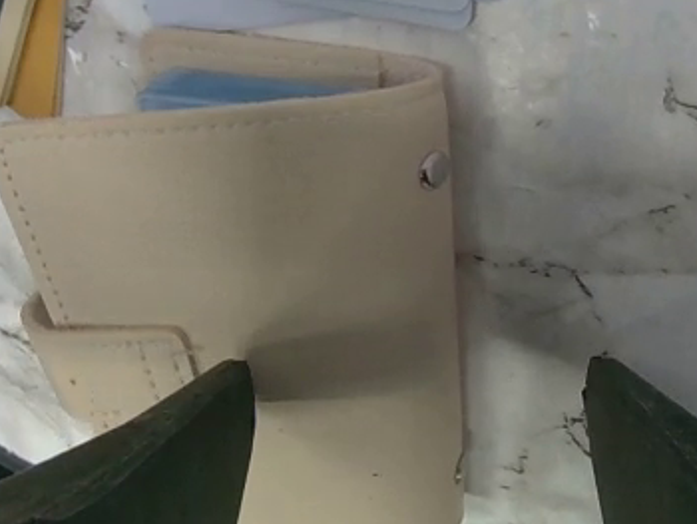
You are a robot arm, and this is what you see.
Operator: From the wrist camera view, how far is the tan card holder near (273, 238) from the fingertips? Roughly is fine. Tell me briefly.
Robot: About 4 cm.
